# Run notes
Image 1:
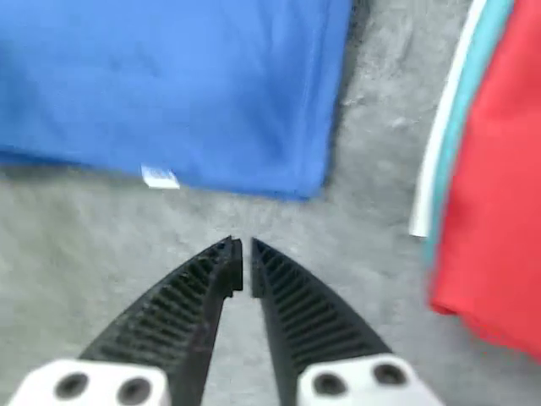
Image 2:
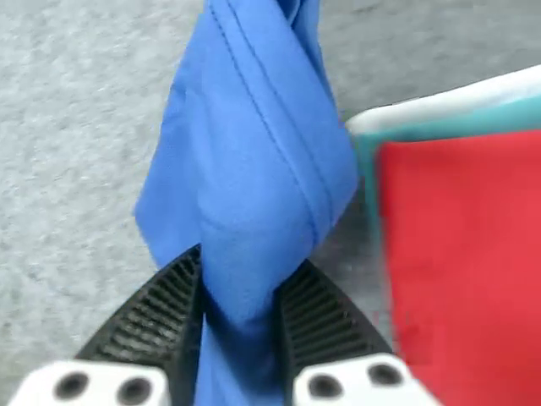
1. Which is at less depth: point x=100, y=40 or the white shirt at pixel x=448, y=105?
white shirt at pixel x=448, y=105
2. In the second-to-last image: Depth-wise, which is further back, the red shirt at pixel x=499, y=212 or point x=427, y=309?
point x=427, y=309
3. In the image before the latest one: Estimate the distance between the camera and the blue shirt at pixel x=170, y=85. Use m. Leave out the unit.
0.198
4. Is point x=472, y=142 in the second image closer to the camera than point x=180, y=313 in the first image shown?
No
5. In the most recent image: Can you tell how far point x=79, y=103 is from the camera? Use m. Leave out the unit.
0.276
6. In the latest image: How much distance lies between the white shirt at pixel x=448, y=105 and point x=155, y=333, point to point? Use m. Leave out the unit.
0.190
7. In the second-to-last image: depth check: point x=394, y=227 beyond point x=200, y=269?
Yes
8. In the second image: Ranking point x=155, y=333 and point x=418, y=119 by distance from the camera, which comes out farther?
point x=418, y=119
